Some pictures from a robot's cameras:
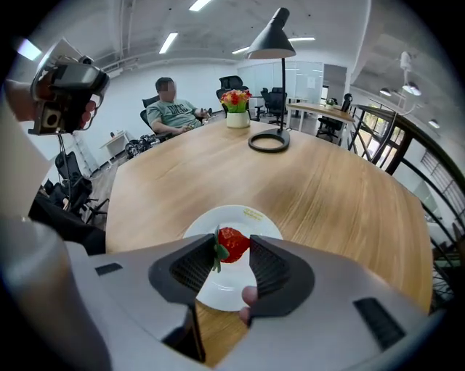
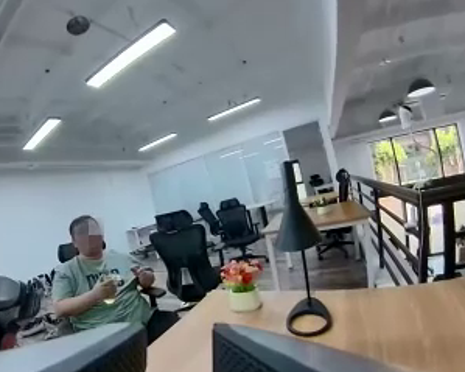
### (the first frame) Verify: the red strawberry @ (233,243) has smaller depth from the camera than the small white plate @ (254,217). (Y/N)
Y

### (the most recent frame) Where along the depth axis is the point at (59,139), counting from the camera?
445.9 cm from the camera.

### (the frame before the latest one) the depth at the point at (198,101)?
Somewhere near 421.0 cm.

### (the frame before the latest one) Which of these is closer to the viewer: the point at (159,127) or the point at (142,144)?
Going with the point at (159,127).

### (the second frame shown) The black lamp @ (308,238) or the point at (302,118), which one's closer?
Closer: the black lamp @ (308,238)

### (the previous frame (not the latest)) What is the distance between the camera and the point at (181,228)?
Estimated at 17.5 cm.

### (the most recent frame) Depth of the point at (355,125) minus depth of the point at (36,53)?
by 377.4 cm

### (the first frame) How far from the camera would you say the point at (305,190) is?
It's about 20.7 cm away.

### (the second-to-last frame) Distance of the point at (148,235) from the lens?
16.7 cm or so.

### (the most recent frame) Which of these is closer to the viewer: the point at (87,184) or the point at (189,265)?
the point at (189,265)

